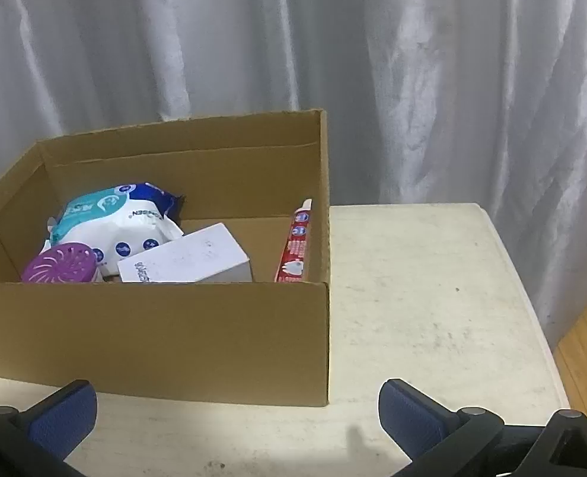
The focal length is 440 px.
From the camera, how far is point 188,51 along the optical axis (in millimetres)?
463

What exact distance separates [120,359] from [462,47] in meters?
0.487

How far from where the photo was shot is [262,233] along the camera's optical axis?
0.412 m

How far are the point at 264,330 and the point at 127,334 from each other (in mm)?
82

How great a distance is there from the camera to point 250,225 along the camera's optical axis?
1.388 ft

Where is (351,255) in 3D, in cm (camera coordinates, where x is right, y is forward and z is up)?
(5.1, 37.7, -1.4)

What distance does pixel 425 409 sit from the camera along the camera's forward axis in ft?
0.300

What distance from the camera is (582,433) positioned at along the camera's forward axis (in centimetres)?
6.9

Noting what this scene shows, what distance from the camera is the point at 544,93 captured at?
482 millimetres

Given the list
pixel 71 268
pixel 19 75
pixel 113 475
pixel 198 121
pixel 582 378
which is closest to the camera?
pixel 113 475

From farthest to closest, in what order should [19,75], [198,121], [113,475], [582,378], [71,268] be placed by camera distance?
[582,378], [19,75], [198,121], [71,268], [113,475]

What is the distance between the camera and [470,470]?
65 millimetres

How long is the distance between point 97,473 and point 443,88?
0.524m

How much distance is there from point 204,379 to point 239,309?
7.1 centimetres

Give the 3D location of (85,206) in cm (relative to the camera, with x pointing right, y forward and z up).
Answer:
(-19.0, 36.2, 3.2)

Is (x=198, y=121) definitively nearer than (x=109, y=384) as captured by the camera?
No

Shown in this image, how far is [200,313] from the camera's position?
0.710ft

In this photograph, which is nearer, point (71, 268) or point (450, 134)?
point (71, 268)

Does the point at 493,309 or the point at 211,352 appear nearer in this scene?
the point at 211,352

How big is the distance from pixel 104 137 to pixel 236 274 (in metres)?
0.218

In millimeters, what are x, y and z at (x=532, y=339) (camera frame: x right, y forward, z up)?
(188, 291, -74)

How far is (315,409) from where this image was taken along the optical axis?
0.266 metres
